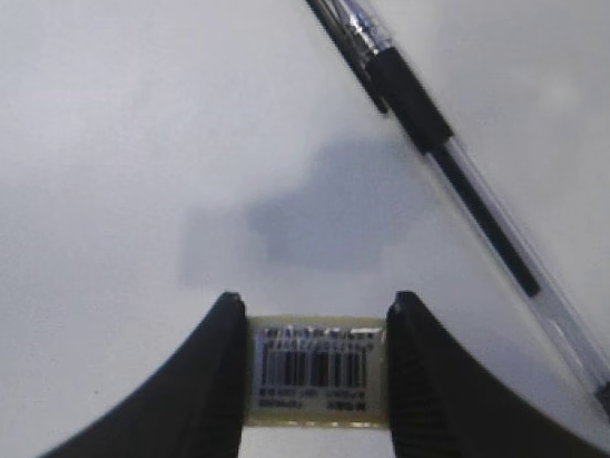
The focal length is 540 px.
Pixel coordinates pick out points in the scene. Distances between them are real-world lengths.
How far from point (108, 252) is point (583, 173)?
0.135 metres

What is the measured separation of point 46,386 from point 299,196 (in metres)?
0.091

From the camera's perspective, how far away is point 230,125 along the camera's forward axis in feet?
0.522

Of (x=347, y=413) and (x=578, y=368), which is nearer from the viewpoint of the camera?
(x=347, y=413)

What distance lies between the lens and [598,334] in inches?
5.56

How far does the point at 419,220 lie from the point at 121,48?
103 millimetres

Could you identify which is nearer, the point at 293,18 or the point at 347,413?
the point at 347,413

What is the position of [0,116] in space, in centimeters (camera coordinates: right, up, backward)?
(-9.4, 3.5, -17.1)

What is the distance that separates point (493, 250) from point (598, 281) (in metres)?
0.027

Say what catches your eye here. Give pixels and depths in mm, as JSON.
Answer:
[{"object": "eraser", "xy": [320, 371], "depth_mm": 106}, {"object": "black pen", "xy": [451, 171], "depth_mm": 147}]

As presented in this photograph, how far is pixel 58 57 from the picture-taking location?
16.9cm

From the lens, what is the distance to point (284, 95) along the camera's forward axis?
0.157 meters

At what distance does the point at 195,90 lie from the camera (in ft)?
0.530

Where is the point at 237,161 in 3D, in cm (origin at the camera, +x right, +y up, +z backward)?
(-2.0, 2.0, -15.8)

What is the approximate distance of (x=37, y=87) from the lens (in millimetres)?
170

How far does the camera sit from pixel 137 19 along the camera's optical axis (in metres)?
0.166

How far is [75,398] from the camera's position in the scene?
16.2cm

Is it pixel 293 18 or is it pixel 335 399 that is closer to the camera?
pixel 335 399
